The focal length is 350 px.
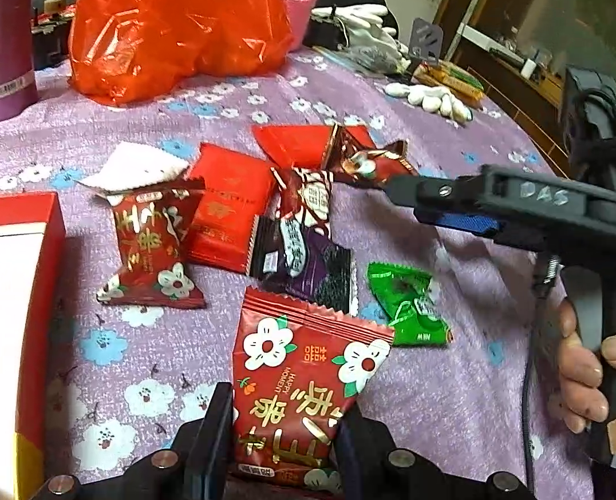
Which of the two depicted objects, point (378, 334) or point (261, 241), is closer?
point (378, 334)

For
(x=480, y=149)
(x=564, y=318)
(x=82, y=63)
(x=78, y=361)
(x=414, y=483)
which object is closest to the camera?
(x=414, y=483)

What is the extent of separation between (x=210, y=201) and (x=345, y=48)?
47.0 cm

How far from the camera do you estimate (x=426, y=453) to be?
14.5cm

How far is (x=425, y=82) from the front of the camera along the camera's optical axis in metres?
0.55

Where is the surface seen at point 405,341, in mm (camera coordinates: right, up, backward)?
(53, -48, -180)

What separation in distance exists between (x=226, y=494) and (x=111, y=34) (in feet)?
1.21

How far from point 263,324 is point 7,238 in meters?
0.17

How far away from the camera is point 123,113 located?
0.883 ft

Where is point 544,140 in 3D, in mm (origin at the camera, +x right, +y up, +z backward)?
(773, 386, -928)

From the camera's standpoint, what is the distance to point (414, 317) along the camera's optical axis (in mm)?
185

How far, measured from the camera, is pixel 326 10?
0.51 metres

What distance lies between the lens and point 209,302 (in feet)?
0.56

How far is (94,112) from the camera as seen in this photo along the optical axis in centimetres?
26.2

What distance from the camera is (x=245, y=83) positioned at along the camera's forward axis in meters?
0.35

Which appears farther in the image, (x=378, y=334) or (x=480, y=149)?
(x=480, y=149)

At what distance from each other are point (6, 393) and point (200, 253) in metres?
0.12

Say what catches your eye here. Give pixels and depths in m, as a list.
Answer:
- red flowered snack packet (305, 378): 0.097 m
- table (443, 384): 0.176 m
